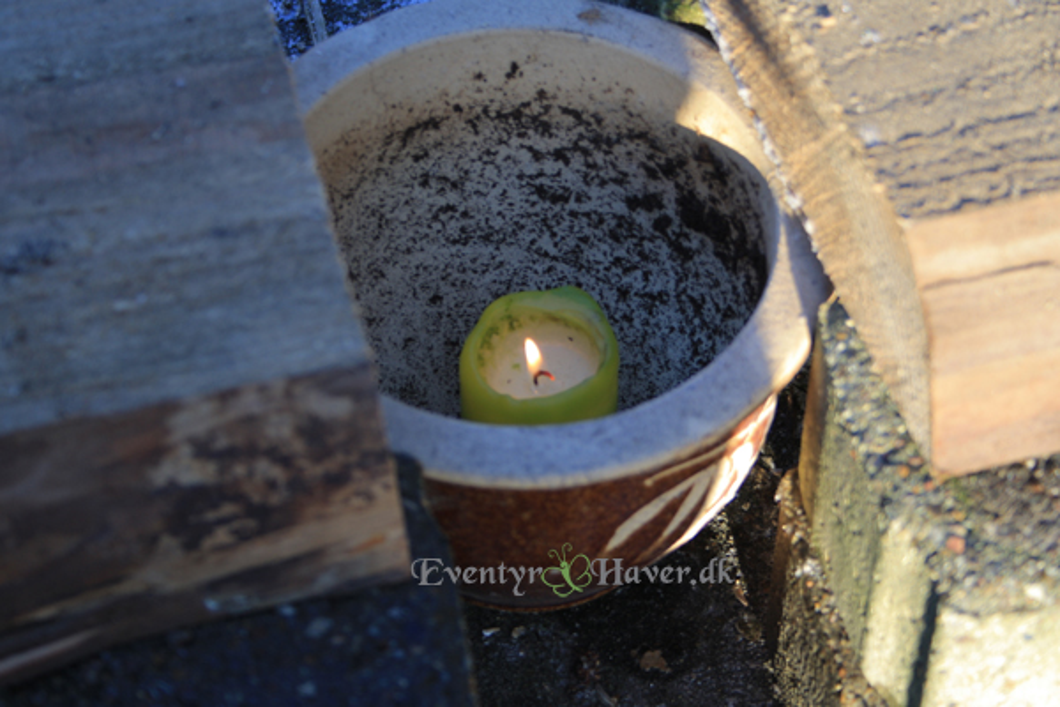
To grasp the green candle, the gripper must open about 6.8 cm.
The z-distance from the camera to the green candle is 57.7 cm.
